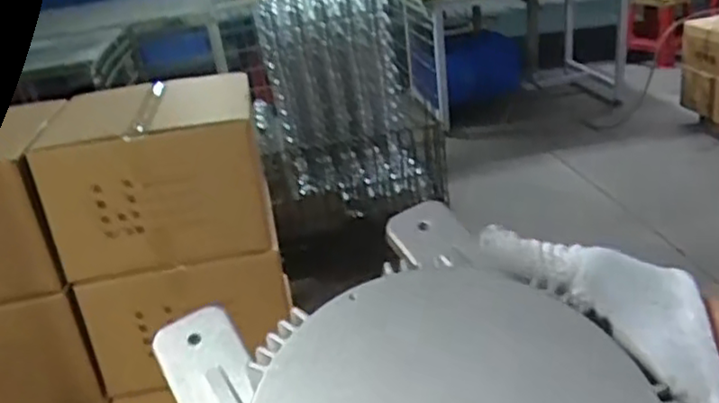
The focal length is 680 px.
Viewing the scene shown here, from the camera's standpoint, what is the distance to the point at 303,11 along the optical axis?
2613 mm

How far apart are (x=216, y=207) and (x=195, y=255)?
0.109 metres

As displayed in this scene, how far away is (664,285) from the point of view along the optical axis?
0.328 m

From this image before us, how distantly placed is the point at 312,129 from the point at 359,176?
0.392m

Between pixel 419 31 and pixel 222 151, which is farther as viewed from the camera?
pixel 419 31

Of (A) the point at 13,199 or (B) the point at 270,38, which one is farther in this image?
(B) the point at 270,38

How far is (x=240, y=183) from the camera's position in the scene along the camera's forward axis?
1.316 m

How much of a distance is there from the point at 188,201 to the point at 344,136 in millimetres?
1415

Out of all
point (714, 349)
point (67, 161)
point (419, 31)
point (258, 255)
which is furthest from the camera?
point (419, 31)

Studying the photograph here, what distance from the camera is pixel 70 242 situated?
130.5 cm

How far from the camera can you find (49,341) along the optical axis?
1.377 meters

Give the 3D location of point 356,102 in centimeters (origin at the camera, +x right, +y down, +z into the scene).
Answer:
(-1.3, -40.2, 275.1)

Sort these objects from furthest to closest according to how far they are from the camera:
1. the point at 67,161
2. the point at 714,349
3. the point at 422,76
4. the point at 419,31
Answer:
the point at 422,76, the point at 419,31, the point at 67,161, the point at 714,349

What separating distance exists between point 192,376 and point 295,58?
2.381m

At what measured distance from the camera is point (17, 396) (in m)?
1.411

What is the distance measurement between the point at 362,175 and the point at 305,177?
216 mm

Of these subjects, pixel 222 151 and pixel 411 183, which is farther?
pixel 411 183

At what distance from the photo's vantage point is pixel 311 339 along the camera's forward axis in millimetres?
309

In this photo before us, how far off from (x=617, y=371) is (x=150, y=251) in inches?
45.42

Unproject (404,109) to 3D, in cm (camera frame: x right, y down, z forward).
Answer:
(19.3, -40.0, 295.1)

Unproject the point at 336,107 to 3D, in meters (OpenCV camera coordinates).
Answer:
(-0.093, -0.380, 2.754)

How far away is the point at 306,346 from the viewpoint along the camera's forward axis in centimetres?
30.7

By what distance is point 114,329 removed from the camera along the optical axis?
140.0 cm
